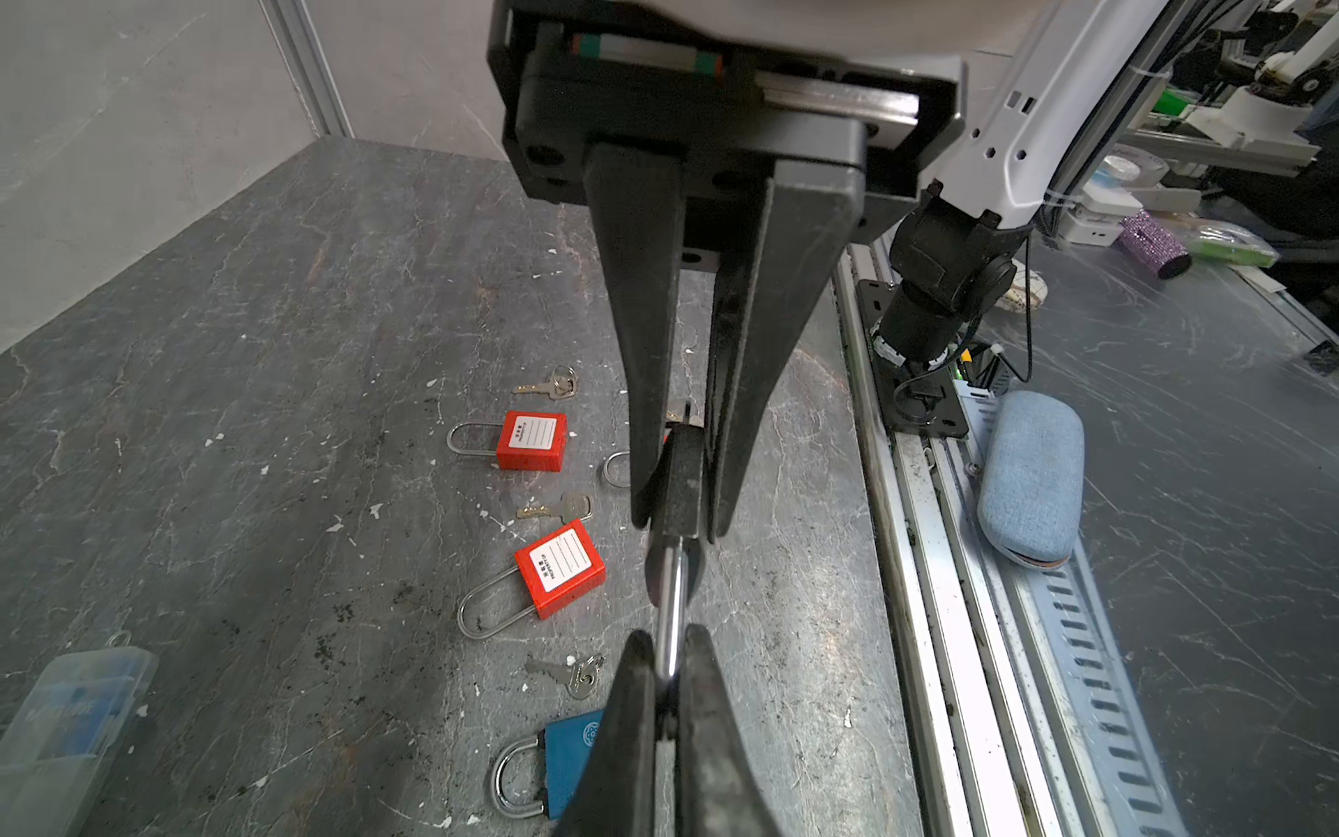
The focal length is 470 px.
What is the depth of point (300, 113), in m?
0.644
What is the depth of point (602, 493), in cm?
34.5
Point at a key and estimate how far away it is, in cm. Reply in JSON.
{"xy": [560, 388], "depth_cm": 40.5}
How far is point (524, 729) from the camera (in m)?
0.253
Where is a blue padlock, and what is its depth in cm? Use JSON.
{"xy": [565, 739], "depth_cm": 24.0}
